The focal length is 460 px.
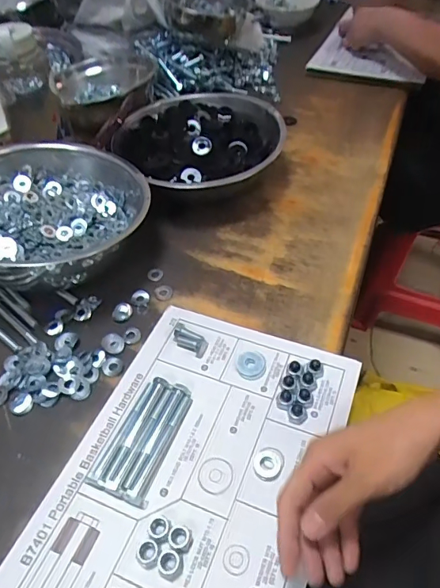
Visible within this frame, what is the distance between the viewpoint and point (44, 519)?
1.266 ft

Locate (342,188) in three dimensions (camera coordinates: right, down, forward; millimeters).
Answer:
(182, -157, 678)

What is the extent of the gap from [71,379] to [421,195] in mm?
857

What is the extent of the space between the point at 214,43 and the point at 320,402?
0.729 m

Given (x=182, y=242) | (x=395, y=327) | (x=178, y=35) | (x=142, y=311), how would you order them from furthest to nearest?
(x=395, y=327)
(x=178, y=35)
(x=182, y=242)
(x=142, y=311)

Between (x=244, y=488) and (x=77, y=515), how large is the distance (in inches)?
5.69

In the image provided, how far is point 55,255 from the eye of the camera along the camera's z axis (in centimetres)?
54.3

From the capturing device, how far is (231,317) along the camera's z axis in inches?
20.69

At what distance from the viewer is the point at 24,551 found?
0.370 meters

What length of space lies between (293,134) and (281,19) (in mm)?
431

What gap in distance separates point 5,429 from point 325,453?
308mm

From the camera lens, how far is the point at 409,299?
4.237 feet

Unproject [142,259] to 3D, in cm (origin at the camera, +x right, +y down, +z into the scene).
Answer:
(-9.9, -4.4, 58.4)

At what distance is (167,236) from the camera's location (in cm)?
62.1

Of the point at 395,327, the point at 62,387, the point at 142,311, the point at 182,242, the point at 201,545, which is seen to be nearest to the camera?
the point at 201,545

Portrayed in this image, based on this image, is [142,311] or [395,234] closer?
[142,311]

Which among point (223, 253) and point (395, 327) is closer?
point (223, 253)

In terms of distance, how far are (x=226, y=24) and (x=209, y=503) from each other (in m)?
0.825

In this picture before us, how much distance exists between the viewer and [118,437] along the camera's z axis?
43.1 centimetres

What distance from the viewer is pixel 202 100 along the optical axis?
74.2cm

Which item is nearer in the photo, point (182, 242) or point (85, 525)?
point (85, 525)

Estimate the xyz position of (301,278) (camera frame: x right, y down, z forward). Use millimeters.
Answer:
(101, -19, 564)

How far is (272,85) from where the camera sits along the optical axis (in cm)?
88.5
